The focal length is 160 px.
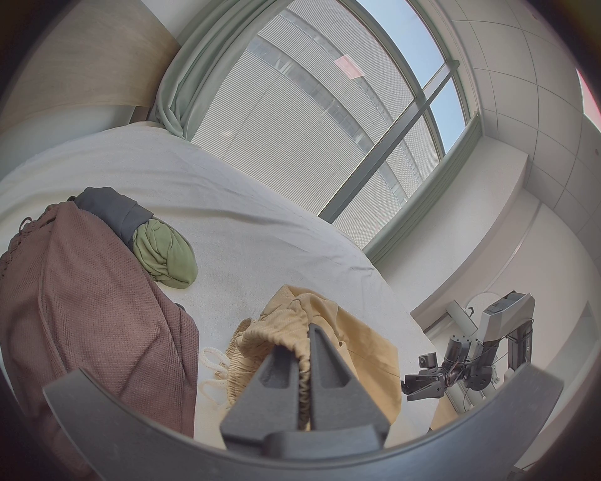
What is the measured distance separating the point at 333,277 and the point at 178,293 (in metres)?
0.53

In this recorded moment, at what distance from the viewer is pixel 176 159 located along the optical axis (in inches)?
19.80

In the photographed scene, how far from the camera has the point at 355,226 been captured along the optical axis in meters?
1.71

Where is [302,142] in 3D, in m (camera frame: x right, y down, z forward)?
(0.021, -0.757, 1.128)

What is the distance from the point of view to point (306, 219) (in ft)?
3.46

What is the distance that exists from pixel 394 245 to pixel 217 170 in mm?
2051

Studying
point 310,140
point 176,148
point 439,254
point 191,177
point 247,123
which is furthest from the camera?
point 439,254

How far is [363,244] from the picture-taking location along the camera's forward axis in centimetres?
192.8

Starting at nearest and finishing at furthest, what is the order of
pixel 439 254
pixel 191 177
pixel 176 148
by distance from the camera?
pixel 191 177 < pixel 176 148 < pixel 439 254

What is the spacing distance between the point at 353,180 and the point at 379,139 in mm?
494

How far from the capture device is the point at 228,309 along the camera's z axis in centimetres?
25.4

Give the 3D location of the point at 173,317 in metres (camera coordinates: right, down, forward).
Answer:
(-0.173, 0.104, 0.173)

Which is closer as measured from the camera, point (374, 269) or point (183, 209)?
point (183, 209)

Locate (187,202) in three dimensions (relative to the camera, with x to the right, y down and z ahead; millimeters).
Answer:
(-301, -102, 375)

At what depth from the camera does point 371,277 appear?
100.4 cm

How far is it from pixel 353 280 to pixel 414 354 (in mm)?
449

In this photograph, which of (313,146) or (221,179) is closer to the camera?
(221,179)

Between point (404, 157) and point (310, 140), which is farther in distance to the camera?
point (404, 157)

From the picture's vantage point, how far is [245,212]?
1.814ft

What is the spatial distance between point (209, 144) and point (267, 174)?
18.73 inches

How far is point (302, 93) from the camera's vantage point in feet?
2.94

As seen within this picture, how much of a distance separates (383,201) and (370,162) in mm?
504

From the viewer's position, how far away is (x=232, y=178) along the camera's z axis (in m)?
0.75
